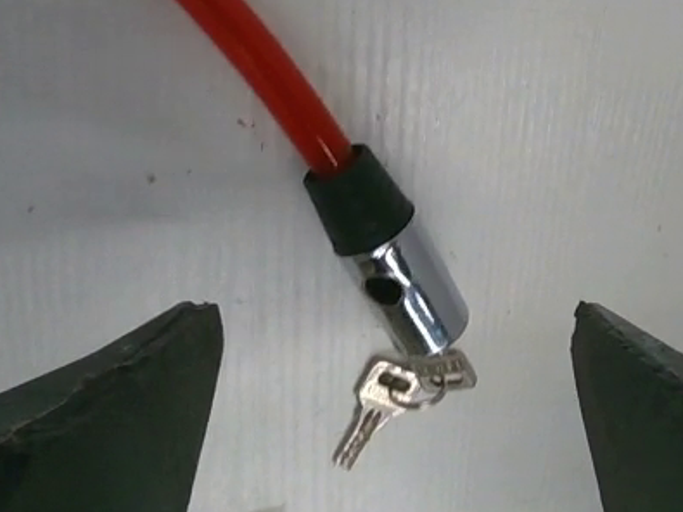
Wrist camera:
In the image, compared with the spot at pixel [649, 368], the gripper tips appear higher.
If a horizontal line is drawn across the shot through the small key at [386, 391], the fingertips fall above it.
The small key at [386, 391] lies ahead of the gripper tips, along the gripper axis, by 1.9 cm.
